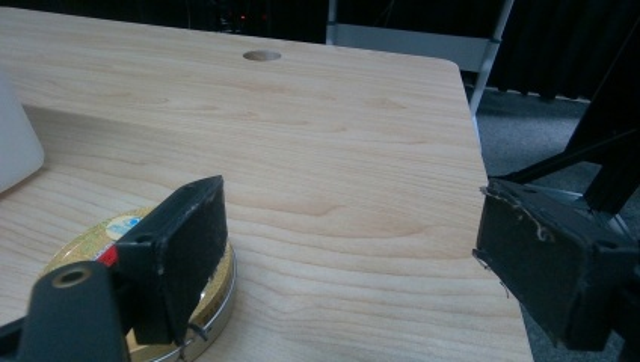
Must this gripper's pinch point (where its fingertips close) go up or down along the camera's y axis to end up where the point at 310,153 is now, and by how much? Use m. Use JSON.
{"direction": "up", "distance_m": 0.027}

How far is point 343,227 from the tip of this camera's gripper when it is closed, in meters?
0.073

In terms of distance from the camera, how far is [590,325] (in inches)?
2.53

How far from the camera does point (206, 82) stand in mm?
346

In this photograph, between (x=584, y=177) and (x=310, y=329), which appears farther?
(x=584, y=177)

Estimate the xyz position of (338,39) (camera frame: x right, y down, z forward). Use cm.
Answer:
(8.6, -62.4, 145.1)

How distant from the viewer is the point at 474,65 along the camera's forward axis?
1390mm

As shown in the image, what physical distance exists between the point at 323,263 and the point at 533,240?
0.103 metres

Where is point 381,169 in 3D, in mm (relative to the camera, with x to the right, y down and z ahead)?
(43, -8, 230)

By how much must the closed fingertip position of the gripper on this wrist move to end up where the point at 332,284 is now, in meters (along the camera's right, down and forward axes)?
(-0.003, 0.042, 0.040)

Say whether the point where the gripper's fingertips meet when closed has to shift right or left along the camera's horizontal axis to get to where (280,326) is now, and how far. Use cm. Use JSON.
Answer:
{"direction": "left", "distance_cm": 2.5}

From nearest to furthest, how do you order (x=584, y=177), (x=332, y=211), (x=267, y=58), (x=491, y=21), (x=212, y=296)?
(x=212, y=296) → (x=332, y=211) → (x=267, y=58) → (x=584, y=177) → (x=491, y=21)

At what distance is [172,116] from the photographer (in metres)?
0.278

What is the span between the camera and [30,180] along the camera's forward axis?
0.665ft

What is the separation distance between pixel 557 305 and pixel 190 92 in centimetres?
32.7

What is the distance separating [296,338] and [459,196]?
137 mm

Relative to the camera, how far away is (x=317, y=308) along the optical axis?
142 millimetres

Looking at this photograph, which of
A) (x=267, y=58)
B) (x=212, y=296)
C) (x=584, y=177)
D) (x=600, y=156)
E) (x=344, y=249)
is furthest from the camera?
(x=584, y=177)

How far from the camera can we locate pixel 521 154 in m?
1.450

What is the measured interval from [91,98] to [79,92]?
0.023 metres

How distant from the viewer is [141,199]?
193 millimetres

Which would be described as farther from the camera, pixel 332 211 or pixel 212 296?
pixel 332 211

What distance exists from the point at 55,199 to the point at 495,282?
0.245 metres

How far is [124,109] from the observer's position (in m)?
0.286

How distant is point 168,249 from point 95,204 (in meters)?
0.158

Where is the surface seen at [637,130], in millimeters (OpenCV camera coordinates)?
(905, -143, 928)
